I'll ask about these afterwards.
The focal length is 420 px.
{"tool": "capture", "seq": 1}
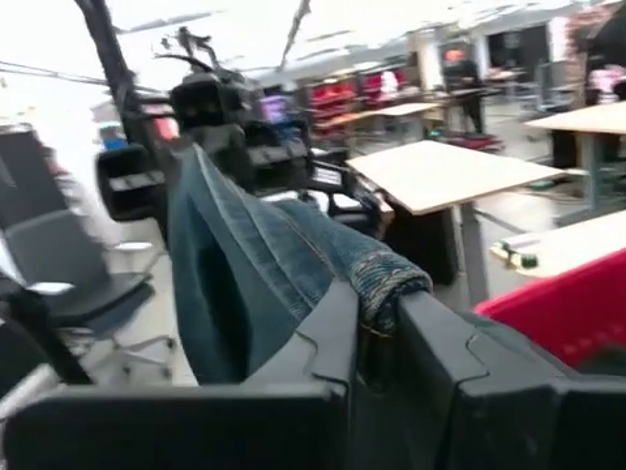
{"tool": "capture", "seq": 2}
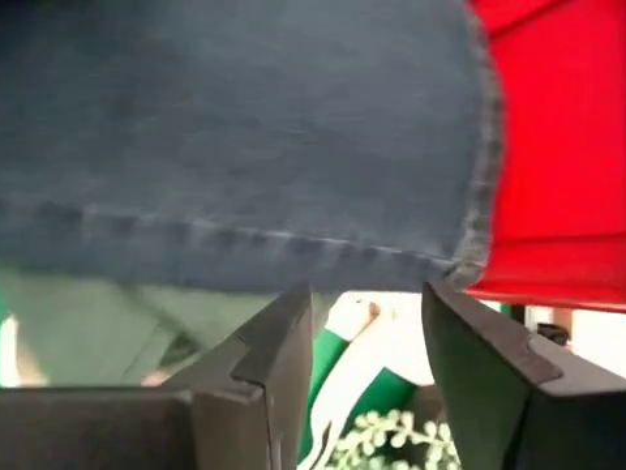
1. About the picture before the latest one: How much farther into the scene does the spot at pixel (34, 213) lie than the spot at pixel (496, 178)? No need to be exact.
0.5 m
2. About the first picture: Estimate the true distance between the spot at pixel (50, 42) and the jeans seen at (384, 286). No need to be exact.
4.6 m
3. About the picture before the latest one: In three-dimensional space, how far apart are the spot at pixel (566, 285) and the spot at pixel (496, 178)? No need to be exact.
1.8 m
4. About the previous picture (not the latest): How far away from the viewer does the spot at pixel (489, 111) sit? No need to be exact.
5.0 m
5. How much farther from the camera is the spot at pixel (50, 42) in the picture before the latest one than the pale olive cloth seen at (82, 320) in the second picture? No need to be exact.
3.6 m
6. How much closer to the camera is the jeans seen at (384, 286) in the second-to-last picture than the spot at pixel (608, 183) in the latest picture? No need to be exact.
0.1 m
